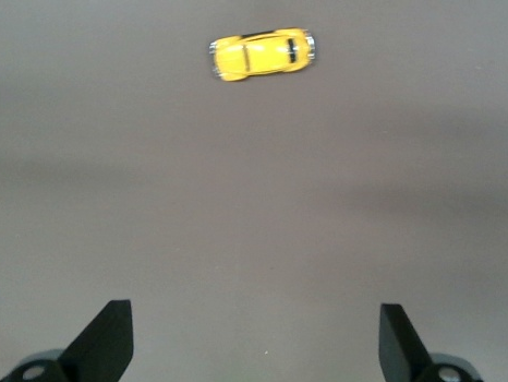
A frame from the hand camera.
How far from the tips of my gripper is the yellow beetle car? Reply in plain English. My estimate: 33.5 cm.
